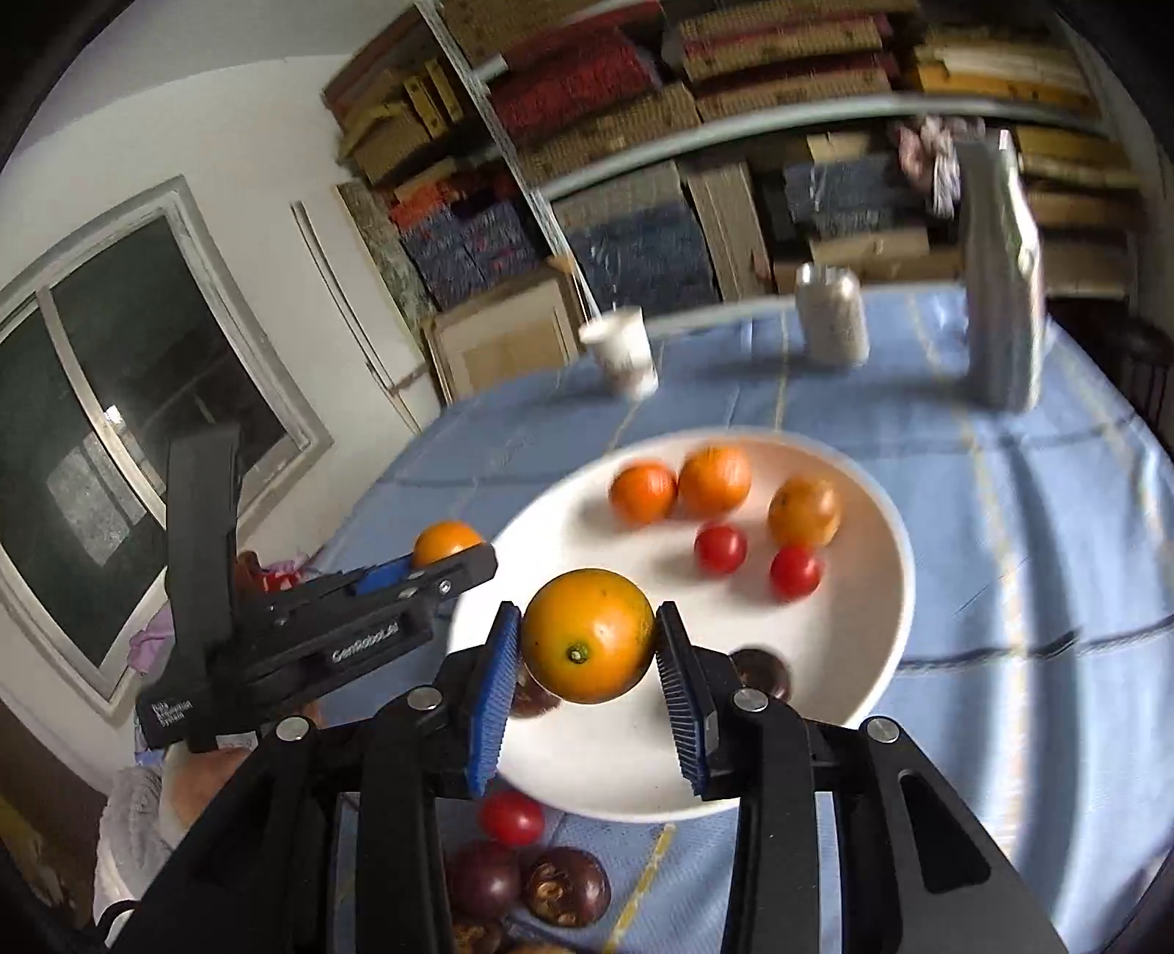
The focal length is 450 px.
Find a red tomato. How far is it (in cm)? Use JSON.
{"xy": [719, 548], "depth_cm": 23.4}
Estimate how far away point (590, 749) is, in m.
0.194
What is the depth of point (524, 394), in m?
0.632
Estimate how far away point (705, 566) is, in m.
0.241
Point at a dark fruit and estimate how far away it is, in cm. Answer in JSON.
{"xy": [569, 889], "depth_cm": 13.2}
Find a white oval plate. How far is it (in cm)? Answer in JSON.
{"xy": [605, 759], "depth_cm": 18.6}
